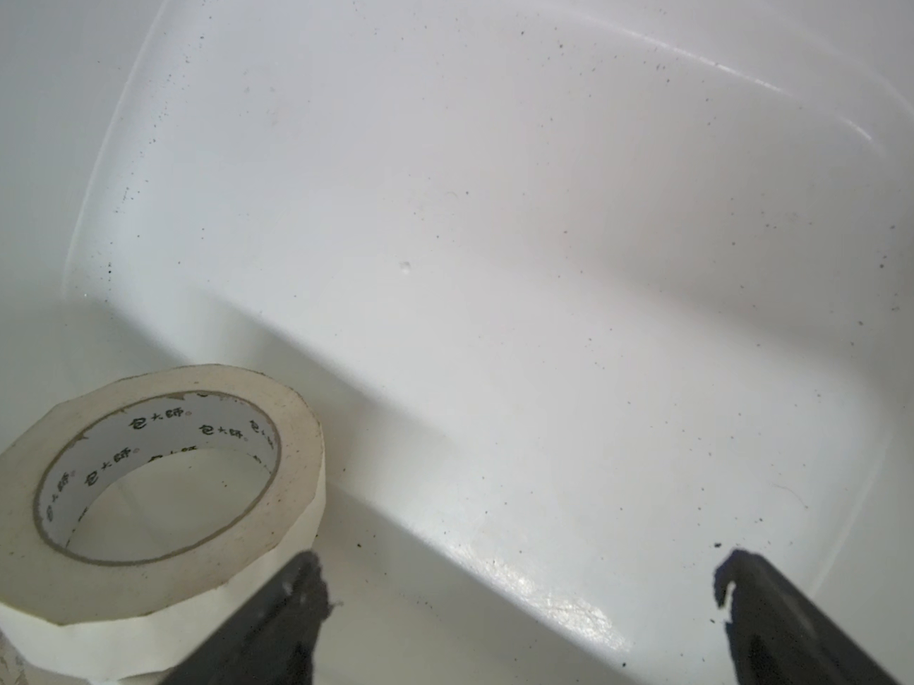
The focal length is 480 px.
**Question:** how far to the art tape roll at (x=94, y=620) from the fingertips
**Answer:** roughly 6.3 inches

